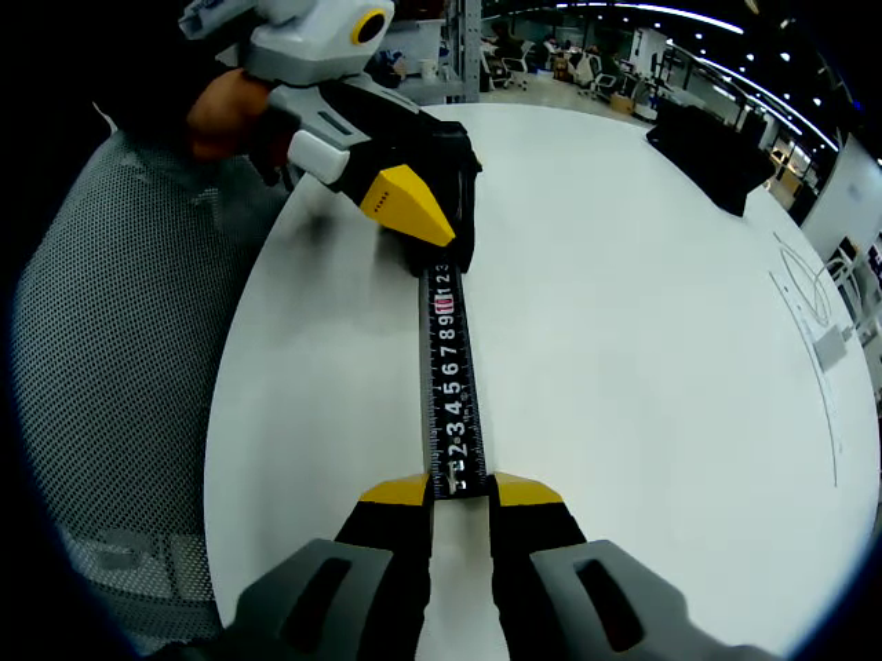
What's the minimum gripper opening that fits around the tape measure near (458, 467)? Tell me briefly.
The real width of the tape measure near (458, 467) is roughly 2.3 centimetres.

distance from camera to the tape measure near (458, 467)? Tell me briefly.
The estimated depth of the tape measure near (458, 467) from the camera is 11.6 centimetres.

